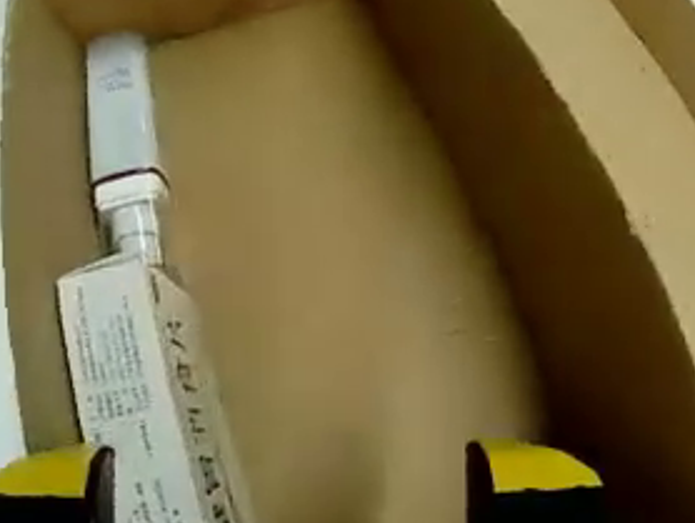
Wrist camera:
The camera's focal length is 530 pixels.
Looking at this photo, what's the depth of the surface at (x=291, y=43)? approx. 23.9 centimeters
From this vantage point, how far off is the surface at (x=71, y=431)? approx. 11.9 centimeters
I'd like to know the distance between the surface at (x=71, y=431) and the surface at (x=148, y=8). approx. 18.9 centimeters
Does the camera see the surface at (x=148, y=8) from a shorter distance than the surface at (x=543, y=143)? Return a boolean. false
